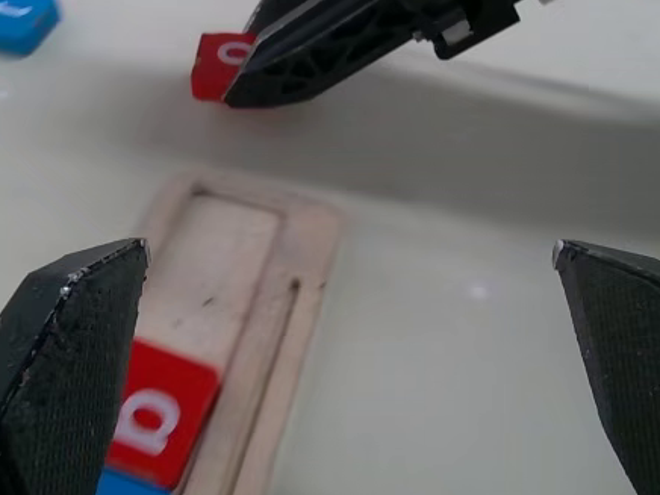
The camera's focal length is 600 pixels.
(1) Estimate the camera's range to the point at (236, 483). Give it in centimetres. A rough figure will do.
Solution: Maybe 14 cm.
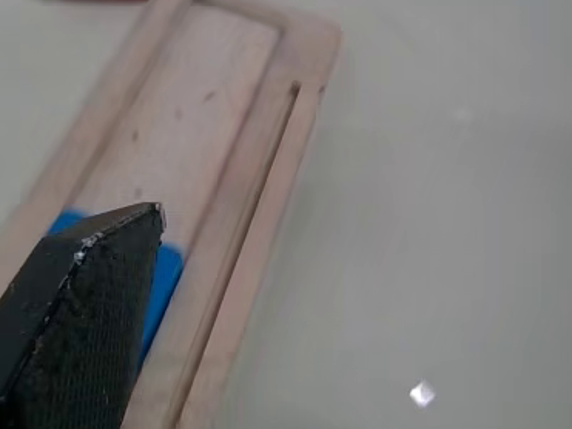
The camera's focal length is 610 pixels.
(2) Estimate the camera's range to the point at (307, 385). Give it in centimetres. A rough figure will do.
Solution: Maybe 14 cm.
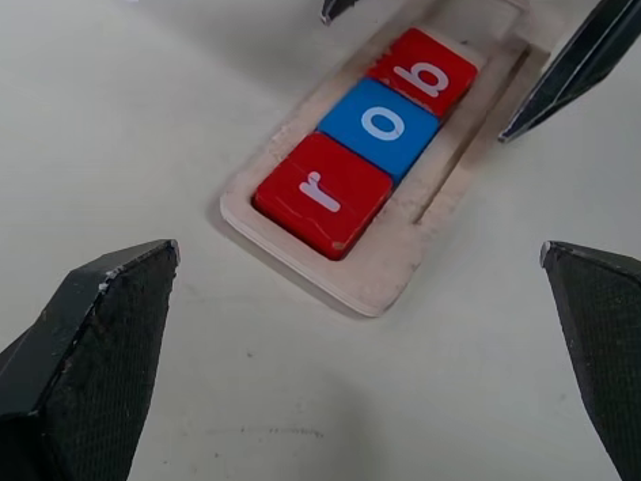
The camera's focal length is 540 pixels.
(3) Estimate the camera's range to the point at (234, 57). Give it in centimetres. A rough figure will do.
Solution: Maybe 19 cm.
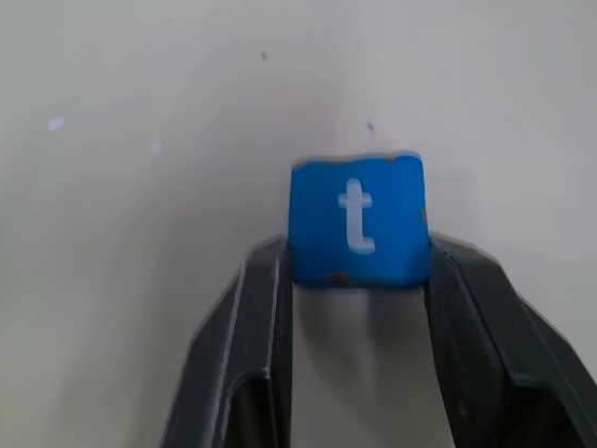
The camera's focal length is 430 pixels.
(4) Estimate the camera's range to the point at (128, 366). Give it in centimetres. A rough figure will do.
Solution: Maybe 10 cm.
